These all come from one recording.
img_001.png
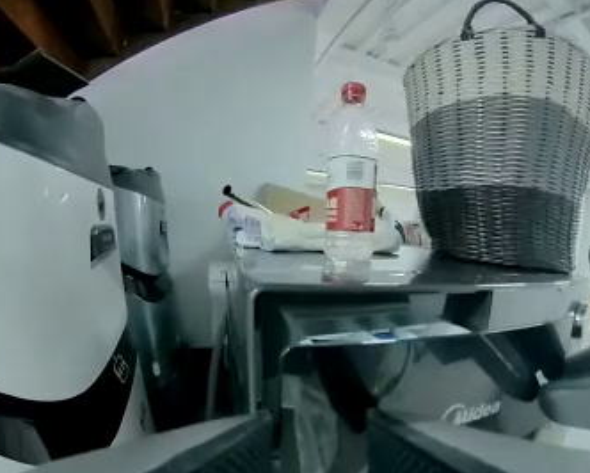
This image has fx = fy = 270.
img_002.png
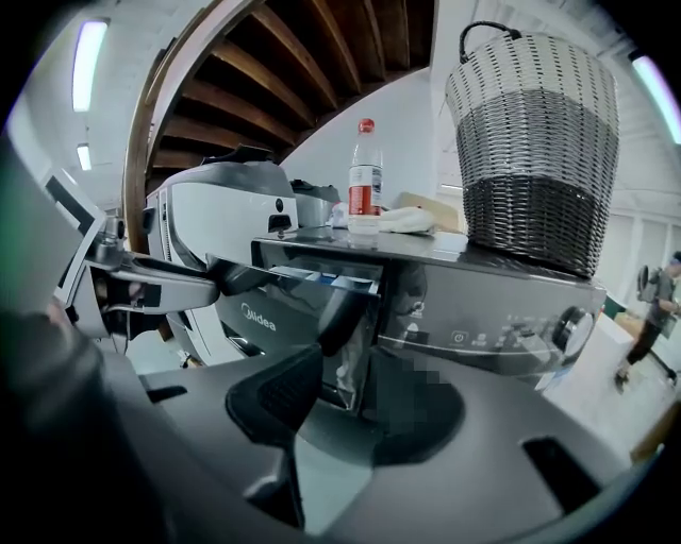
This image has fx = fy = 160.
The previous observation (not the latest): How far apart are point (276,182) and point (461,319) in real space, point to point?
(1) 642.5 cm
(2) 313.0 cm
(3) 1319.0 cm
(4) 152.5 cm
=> (4)
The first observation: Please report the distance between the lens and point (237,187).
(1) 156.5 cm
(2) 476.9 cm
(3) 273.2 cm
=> (1)
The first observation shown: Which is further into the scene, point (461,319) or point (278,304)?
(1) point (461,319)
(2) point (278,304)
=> (1)
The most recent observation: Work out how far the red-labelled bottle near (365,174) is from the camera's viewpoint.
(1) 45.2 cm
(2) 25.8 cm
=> (2)
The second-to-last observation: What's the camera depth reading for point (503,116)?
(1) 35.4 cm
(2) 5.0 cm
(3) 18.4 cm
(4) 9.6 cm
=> (1)
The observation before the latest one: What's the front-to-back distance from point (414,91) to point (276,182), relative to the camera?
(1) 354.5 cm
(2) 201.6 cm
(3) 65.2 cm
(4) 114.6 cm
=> (4)
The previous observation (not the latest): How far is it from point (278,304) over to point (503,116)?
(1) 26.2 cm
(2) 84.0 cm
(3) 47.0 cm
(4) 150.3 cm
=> (3)
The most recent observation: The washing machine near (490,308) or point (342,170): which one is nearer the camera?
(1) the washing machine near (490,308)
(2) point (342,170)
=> (1)
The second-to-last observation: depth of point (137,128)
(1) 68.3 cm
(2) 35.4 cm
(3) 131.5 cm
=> (3)
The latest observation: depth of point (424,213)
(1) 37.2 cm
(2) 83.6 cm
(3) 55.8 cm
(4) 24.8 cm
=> (1)
